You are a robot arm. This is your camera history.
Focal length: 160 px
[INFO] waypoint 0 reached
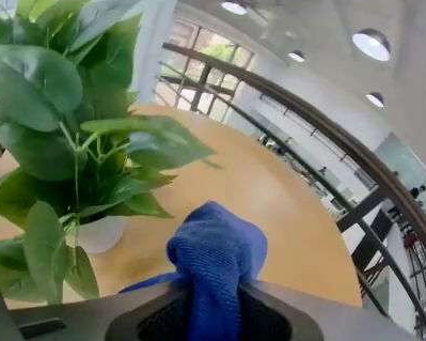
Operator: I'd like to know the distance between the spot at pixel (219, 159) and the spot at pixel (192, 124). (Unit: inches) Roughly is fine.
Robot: around 8 inches
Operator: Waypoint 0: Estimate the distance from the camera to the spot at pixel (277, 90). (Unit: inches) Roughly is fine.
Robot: around 31 inches
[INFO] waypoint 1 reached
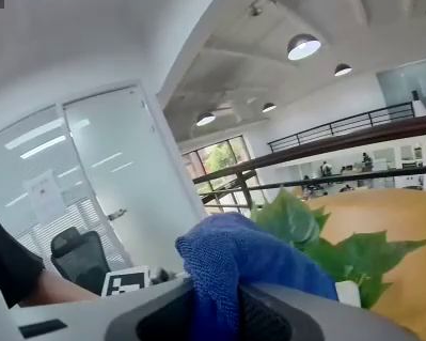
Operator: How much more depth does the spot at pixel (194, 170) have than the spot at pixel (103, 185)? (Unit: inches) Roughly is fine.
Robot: around 180 inches
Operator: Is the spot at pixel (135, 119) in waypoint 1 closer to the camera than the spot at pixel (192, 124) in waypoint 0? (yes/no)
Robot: no
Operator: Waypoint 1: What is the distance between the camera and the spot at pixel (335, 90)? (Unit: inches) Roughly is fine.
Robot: around 182 inches
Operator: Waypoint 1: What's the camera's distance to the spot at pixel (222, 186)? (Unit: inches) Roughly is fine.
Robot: around 248 inches
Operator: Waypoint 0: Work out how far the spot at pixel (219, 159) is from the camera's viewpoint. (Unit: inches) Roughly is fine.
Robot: around 19 inches
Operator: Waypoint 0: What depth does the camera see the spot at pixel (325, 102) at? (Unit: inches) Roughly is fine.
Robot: around 197 inches
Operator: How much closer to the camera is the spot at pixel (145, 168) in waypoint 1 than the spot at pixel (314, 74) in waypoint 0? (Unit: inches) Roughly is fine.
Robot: 131 inches
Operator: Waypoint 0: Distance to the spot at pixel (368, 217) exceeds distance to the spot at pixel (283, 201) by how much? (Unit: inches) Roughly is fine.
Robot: around 79 inches
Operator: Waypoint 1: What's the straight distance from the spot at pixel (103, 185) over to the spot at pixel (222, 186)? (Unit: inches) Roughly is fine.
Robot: around 198 inches
